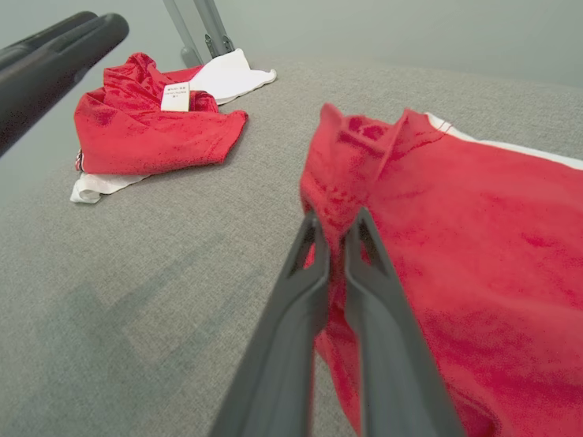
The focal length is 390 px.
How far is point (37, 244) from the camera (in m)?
0.341
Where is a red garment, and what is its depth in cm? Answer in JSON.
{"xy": [141, 139], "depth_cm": 36.2}
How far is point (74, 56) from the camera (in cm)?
18.6
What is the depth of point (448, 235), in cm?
16.4
